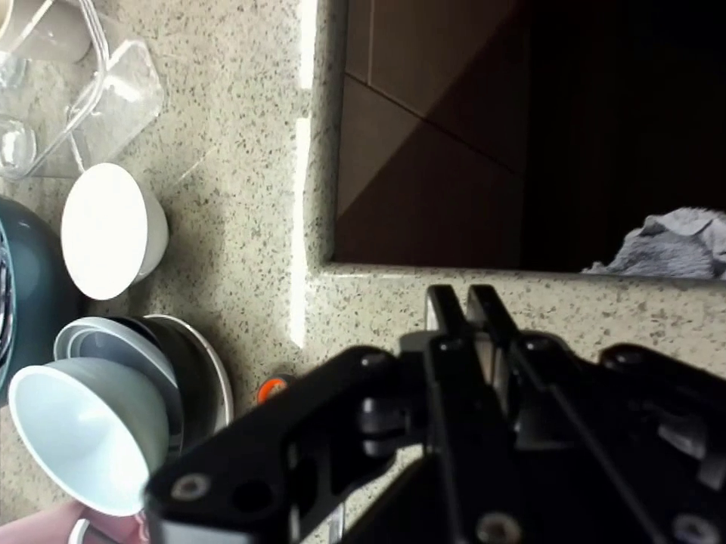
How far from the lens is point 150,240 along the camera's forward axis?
1.622 ft

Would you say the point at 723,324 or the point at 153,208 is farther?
the point at 153,208

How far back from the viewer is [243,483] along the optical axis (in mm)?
86

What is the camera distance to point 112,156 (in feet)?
1.95

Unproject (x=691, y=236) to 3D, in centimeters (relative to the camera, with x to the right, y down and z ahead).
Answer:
(24.3, -2.7, 41.0)

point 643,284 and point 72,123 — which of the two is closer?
point 643,284

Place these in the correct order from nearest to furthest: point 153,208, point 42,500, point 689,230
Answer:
point 689,230 < point 153,208 < point 42,500

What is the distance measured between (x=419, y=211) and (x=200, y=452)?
0.60 meters

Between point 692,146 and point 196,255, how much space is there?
94.4 cm

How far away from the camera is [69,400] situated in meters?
0.48

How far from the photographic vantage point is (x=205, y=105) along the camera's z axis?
529 mm

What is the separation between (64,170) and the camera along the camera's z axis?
2.072 ft

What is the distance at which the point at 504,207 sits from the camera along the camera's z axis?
3.258 ft

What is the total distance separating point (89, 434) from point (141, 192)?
0.22m

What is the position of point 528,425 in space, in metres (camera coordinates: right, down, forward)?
(0.037, 0.034, 0.123)

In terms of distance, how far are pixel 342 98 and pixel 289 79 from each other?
0.05 m

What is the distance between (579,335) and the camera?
0.36m

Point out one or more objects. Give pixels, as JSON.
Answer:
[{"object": "chopsticks", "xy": [488, 358]}]
